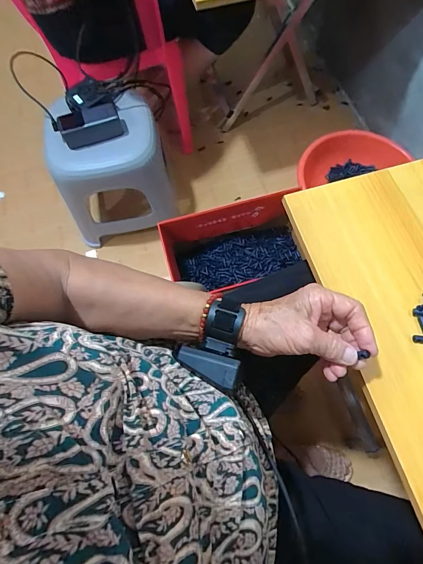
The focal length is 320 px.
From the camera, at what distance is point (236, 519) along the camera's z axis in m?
0.267

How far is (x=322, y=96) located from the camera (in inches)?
44.68

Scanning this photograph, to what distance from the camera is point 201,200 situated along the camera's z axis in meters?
1.043

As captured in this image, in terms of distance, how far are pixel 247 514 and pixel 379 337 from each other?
23.5cm

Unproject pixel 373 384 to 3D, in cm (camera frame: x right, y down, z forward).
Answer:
(18.1, 11.5, 35.3)

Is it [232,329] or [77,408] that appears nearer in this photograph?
[77,408]

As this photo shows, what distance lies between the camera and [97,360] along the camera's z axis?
0.856ft

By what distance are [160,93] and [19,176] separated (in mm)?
632

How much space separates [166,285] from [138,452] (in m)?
0.162

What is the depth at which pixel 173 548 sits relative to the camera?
220mm

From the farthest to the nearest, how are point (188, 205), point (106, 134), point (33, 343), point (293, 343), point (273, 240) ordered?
point (188, 205), point (273, 240), point (106, 134), point (293, 343), point (33, 343)

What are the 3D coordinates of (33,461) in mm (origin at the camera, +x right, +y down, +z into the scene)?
(-106, 107, 187)

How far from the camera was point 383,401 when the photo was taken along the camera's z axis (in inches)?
13.77

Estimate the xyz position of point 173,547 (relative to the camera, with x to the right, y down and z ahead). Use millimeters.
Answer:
(-27, 186, 220)

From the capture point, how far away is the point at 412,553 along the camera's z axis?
1.186 feet

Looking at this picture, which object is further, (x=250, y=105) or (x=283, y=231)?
(x=250, y=105)

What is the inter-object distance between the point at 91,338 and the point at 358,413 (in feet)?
2.195

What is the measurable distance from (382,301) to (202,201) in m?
0.759

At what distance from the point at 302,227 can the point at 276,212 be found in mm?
431

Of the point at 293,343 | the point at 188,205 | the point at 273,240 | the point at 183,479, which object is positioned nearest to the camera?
the point at 183,479

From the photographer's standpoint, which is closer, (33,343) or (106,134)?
(33,343)

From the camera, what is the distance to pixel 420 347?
36.5cm

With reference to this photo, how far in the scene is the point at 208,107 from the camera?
1.171m
